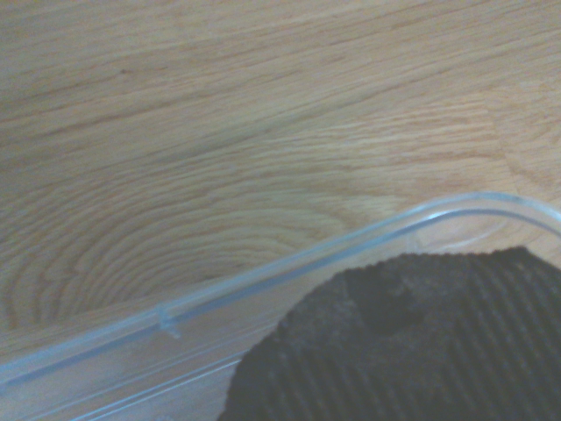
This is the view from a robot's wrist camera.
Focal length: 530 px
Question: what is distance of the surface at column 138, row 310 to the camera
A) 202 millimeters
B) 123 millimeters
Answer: A)

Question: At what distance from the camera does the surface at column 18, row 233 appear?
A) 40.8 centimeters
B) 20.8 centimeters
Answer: B)

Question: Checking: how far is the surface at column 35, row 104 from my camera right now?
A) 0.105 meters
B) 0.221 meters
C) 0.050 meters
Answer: B)

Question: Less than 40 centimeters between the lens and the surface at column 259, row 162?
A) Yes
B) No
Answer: A)

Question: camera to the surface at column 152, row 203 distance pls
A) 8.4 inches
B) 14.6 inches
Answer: A)

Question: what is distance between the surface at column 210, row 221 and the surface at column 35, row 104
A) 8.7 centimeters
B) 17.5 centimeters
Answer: A)

